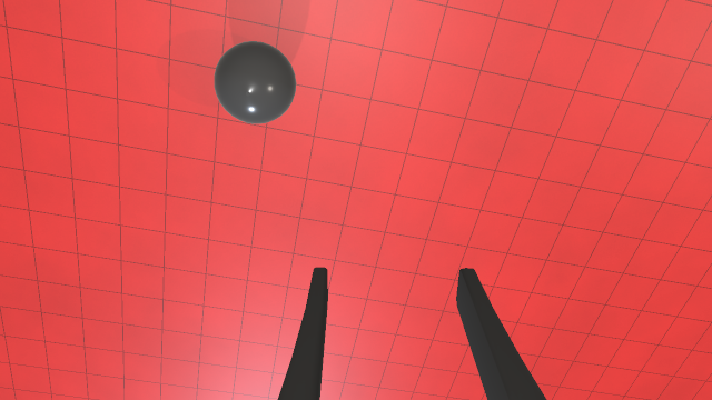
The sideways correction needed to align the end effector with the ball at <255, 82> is 5.4 centimetres to the left.
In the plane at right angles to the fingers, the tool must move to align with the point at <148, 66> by 11.8 centimetres to the left and 2.8 centimetres up.
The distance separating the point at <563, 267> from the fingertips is 23.7 centimetres.
